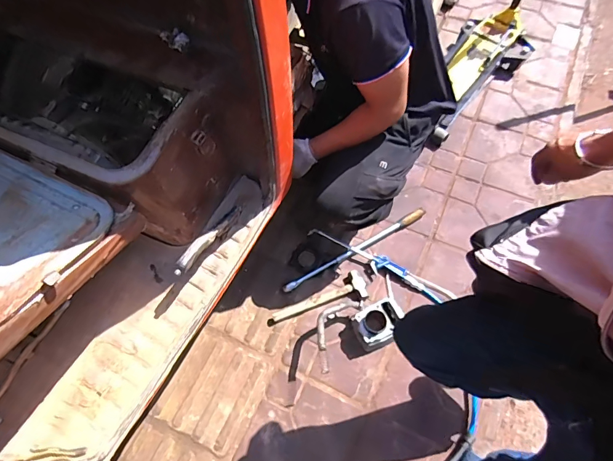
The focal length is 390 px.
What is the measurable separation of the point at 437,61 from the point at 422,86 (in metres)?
0.08

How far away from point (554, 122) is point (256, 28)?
1.57 meters

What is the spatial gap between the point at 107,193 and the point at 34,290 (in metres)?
0.25

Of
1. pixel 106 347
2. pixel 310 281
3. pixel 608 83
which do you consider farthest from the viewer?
pixel 608 83

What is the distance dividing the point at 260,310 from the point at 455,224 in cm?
76.0

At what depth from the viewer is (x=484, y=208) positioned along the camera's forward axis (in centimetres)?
143.8

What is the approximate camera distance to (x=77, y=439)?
784 millimetres

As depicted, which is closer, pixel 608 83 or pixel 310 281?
pixel 310 281

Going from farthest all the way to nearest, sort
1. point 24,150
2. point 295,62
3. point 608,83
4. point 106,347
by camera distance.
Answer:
point 608,83
point 295,62
point 106,347
point 24,150

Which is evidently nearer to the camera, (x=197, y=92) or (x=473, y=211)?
(x=197, y=92)

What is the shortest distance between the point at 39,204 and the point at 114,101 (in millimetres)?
570

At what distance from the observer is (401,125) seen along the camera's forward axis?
1.04 meters

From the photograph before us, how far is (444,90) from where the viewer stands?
1055 mm

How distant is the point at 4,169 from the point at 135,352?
45.1 centimetres

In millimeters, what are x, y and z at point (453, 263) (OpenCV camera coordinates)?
(509, 114, 1331)

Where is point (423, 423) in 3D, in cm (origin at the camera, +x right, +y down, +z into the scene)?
(33.8, 55.7, 111.7)

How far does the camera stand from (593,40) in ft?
6.19

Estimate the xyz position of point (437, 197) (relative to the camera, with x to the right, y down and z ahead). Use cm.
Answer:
(49.6, -12.5, 146.2)

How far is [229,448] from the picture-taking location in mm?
1117

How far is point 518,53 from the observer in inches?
66.47

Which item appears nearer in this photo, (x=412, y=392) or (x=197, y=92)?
(x=197, y=92)

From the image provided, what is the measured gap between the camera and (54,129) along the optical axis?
0.80m

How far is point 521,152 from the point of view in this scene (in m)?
1.55
